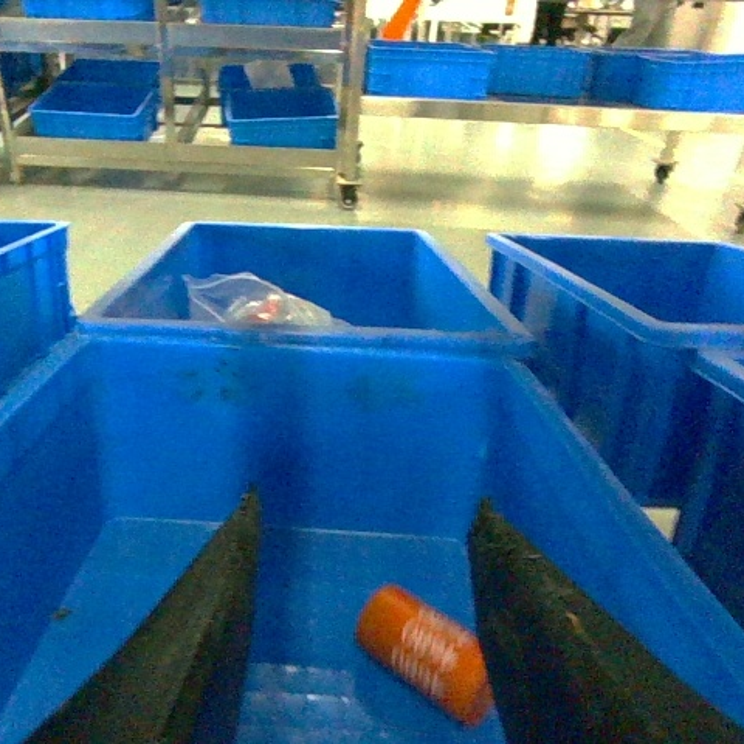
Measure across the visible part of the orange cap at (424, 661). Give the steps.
True size: about 4.3 cm
Edge pixels: (408, 683), (453, 622)
Size in pixels = sqrt((453 - 408)^2 + (683 - 622)^2) = 76 px
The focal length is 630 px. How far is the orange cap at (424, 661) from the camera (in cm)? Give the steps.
Depth = focal length * true size / size in pixels = 630 * 4.3 / 76 = 35.6 cm
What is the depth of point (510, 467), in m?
0.411
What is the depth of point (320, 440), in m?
0.472
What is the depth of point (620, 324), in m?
0.512
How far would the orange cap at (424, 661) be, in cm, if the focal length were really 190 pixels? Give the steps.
Depth = focal length * true size / size in pixels = 190 * 4.3 / 76 = 10.8 cm
